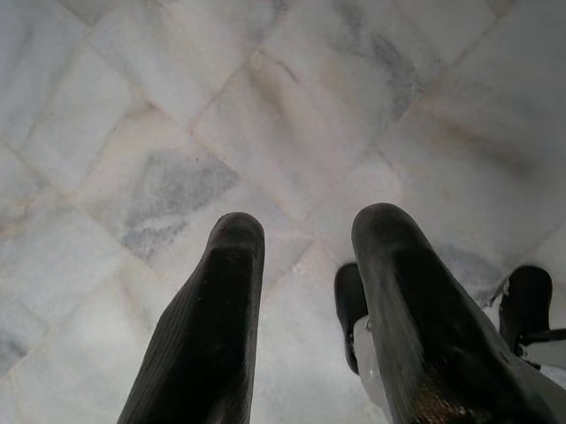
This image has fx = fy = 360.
Input: What's the z-distance of the tiled floor seen at (178, 132) from the camera?
[1] 22.4 cm
[2] 39.3 cm
[3] 68.8 cm
[4] 12.8 cm
Output: [3] 68.8 cm
Input: What's the z-distance of pixel (269, 150) from the camera?
[1] 67.1 cm
[2] 385.8 cm
[3] 215.4 cm
[4] 120.3 cm
Output: [1] 67.1 cm
Input: Depth reading at pixel (466, 249)?
[1] 22.8 cm
[2] 38.2 cm
[3] 107.1 cm
[4] 63.9 cm
Output: [4] 63.9 cm
Input: Check whether the distance from the camera to pixel (45, 342) is below 140 cm.
[1] Yes
[2] No
Output: [1] Yes
Input: What is the depth value of pixel (155, 79)?
[1] 69.2 cm
[2] 130.8 cm
Output: [1] 69.2 cm
